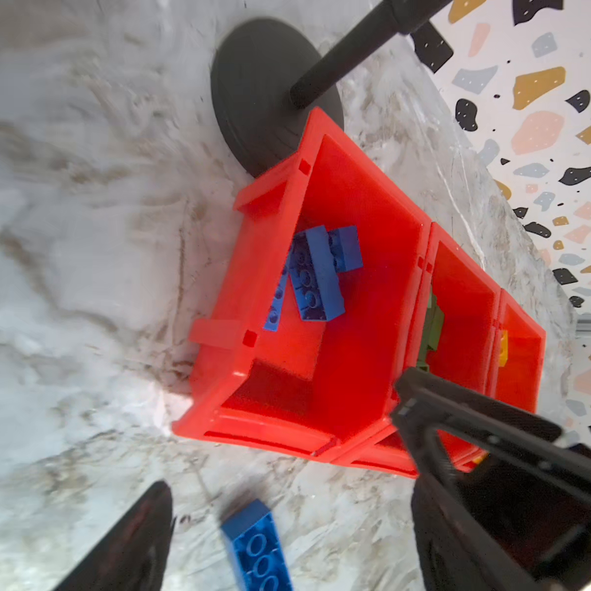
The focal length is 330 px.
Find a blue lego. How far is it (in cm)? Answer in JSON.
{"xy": [257, 547], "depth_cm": 22.3}
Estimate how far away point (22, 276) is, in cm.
16.8
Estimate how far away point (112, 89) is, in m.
0.192
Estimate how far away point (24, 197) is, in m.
0.169
